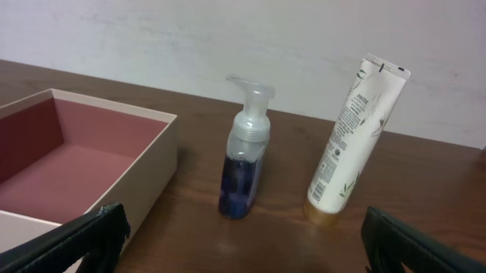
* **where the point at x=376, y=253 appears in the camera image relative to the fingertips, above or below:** below
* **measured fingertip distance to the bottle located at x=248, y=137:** 7 inches
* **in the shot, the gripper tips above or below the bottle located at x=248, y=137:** below
